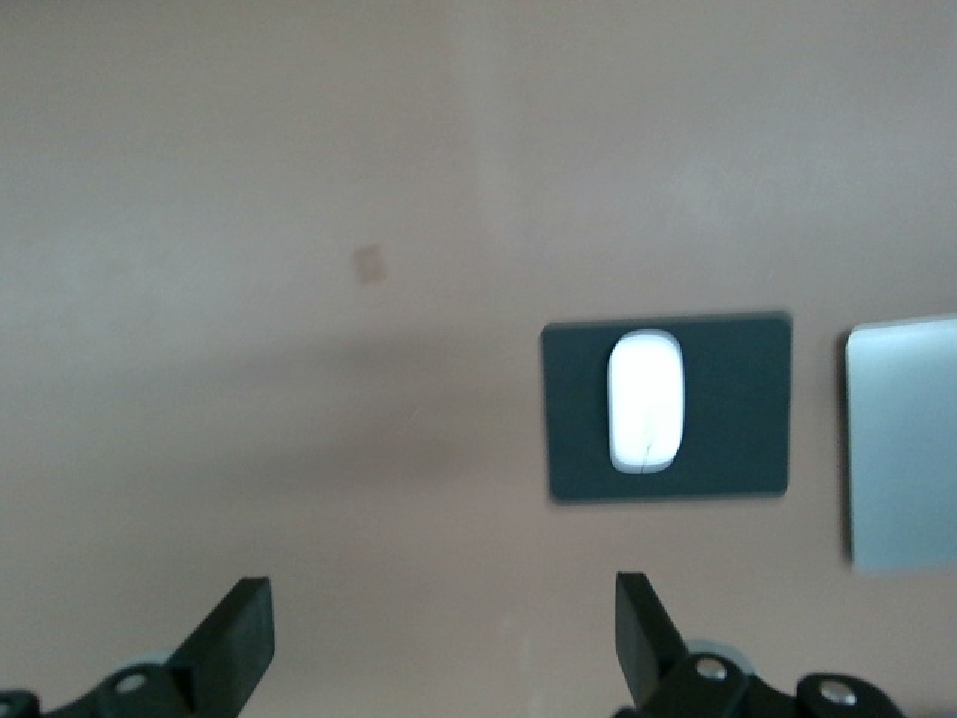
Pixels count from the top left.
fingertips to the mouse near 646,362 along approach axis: 33 centimetres
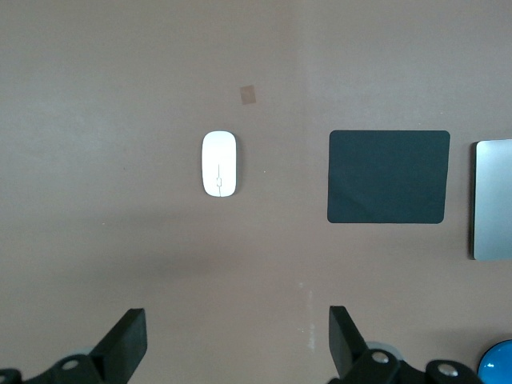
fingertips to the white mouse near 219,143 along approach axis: 37 centimetres
